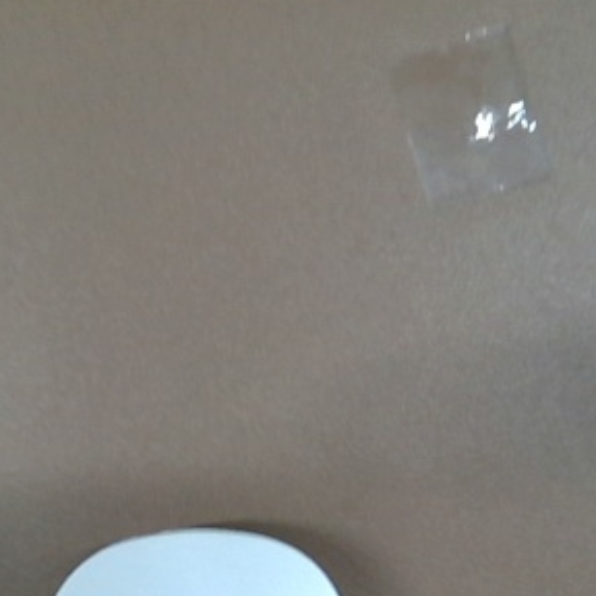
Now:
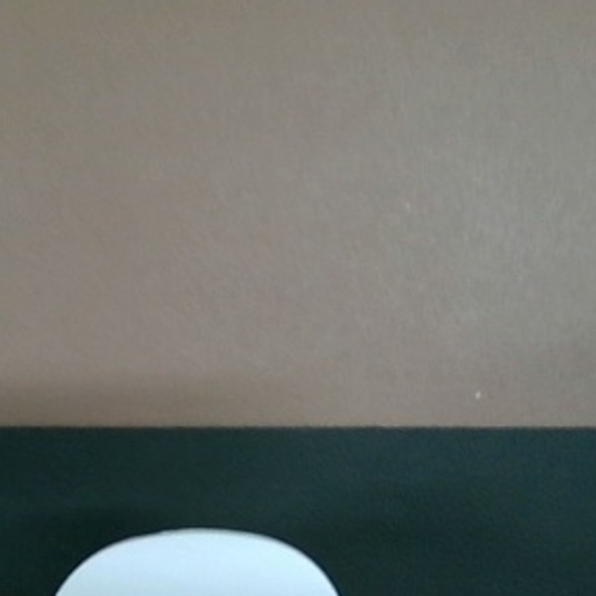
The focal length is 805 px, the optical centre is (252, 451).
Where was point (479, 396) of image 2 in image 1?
out of view
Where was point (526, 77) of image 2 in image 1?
out of view
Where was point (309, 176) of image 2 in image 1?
out of view
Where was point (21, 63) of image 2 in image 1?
out of view
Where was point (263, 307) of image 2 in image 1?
out of view
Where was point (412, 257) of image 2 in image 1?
out of view
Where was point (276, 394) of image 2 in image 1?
out of view
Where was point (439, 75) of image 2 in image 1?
out of view
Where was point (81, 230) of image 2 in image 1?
out of view
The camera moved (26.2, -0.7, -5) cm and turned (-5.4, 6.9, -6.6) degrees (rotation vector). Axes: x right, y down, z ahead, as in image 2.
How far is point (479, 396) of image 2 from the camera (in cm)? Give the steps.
Match in image 1: out of view, so can't triangulate
Estimated depth ≈ 22.6 cm
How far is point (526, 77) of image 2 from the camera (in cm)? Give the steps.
Match in image 1: out of view, so can't triangulate
Estimated depth ≈ 21.4 cm
